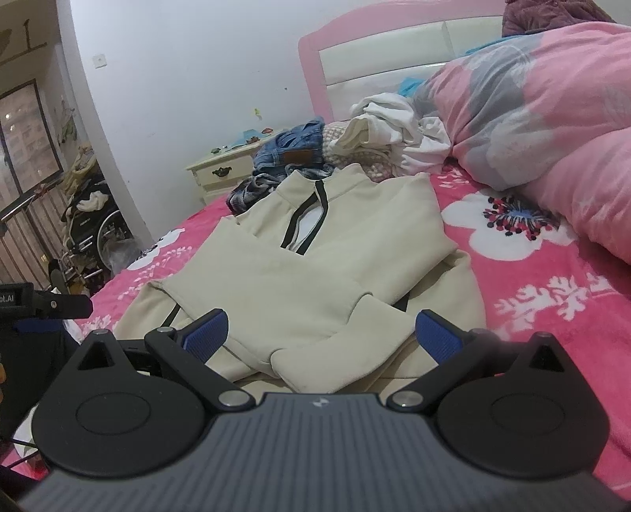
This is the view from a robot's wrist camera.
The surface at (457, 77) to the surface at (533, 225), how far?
I'd say 10.9 inches.
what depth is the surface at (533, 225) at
Maybe 12.0 inches.
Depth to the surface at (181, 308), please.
It's roughly 15.5 inches from the lens.
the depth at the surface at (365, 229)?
Estimated at 15.5 inches.
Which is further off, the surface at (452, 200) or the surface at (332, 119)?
Looks like the surface at (332, 119).
